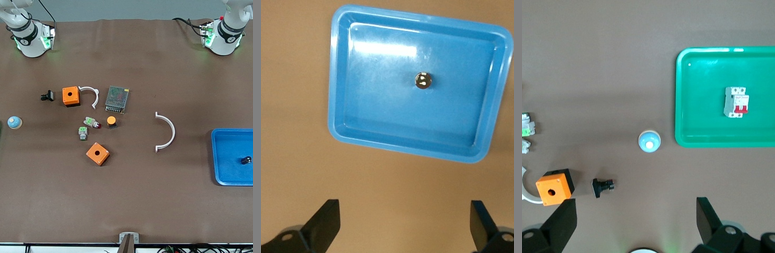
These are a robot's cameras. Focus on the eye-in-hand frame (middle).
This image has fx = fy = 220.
**Question:** For pointing straight at the capacitor at (x=424, y=79), is the needed shift up or down in the camera frame?
**Answer:** up

**Question:** The capacitor at (x=424, y=79) — depth? Give it in centimeters.
**Answer:** 40.2

**Question:** What's the sideways correction so the jaws line up with the capacitor at (x=424, y=79)? Give it in centimeters. Positive means right.
**Answer:** 2.0

